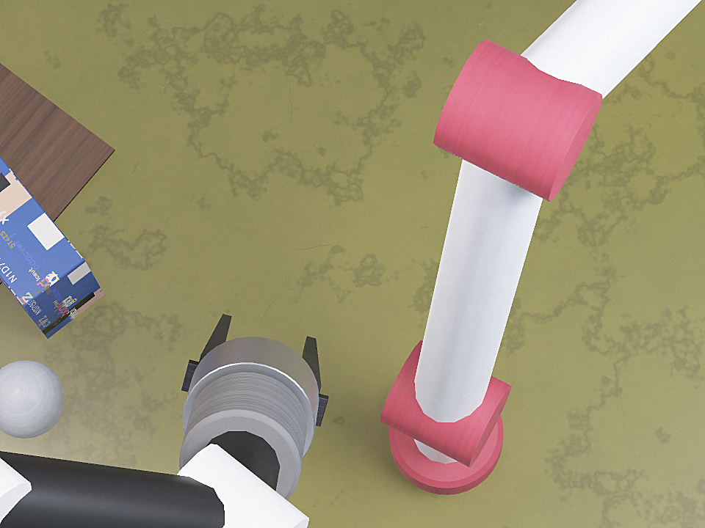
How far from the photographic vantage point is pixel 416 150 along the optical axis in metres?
1.617

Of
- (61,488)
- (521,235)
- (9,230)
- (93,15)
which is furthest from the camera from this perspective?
(93,15)

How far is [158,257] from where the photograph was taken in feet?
5.258

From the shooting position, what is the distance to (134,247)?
160.5cm

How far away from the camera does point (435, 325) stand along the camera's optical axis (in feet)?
4.285

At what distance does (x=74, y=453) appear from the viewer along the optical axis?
5.127 ft

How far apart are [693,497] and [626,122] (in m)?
0.291

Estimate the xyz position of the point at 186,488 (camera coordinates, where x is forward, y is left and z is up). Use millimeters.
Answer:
(1149, 89, -121)

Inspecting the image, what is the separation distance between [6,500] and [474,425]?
0.427m

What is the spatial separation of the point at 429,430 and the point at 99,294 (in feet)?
1.007

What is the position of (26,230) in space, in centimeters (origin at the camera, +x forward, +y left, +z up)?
(151.1, 23.1, 2.4)

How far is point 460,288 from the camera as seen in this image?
124.4 cm

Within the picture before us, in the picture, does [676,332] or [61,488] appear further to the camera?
[676,332]

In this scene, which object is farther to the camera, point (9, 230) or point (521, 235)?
point (9, 230)

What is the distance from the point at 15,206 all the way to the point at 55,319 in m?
0.096

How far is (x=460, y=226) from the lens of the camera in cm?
119.3

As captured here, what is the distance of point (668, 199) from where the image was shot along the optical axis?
5.242 ft

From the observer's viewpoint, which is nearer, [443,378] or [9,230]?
[443,378]

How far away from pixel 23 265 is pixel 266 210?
20.3 centimetres

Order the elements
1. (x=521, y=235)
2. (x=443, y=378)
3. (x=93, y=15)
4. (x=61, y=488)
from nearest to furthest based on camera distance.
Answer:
(x=61, y=488), (x=521, y=235), (x=443, y=378), (x=93, y=15)

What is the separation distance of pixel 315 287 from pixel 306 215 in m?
0.056

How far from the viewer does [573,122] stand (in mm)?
1082

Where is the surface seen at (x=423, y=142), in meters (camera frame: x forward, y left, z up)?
(1.619, -0.054, 0.092)
